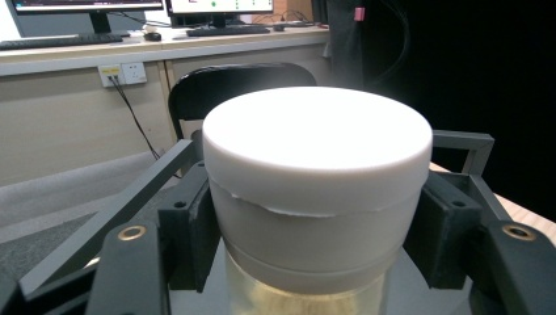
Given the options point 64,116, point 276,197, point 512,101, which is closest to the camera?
point 276,197

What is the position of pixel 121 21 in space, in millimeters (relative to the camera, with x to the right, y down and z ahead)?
(-893, -778, 1612)

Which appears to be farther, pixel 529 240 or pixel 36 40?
pixel 36 40

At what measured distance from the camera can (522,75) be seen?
40.39 inches

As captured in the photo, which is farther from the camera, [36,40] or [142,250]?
[36,40]

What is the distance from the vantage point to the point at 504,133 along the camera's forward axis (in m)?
1.120

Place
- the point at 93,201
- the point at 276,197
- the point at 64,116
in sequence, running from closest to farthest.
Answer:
the point at 276,197 → the point at 64,116 → the point at 93,201

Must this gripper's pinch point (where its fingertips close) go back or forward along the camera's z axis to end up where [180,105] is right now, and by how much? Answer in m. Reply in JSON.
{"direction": "forward", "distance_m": 0.794}

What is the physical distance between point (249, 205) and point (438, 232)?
4.9cm

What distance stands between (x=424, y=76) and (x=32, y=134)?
173.2 centimetres

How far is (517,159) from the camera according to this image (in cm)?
110.9

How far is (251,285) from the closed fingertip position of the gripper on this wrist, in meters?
0.049

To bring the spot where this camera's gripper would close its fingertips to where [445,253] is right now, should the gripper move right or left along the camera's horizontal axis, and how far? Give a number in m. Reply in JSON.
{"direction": "right", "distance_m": 0.033}

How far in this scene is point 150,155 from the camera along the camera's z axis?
4.807ft

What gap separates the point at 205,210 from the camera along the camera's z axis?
7.9 centimetres

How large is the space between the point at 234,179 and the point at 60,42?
1620 mm

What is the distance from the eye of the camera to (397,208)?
6.5 cm

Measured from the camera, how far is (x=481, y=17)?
1077mm

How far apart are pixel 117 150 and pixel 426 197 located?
153.4 centimetres

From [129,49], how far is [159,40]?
0.575 feet

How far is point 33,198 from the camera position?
4.121ft

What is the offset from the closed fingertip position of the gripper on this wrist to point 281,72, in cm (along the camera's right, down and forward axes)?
(0.1, -27.1, 76.6)

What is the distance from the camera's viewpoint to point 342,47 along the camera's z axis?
1.443 m

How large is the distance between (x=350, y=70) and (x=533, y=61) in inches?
28.21

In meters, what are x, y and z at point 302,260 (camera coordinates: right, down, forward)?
(0.006, 0.023, 0.065)

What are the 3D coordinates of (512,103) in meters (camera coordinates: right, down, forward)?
(0.889, -0.210, 1.073)
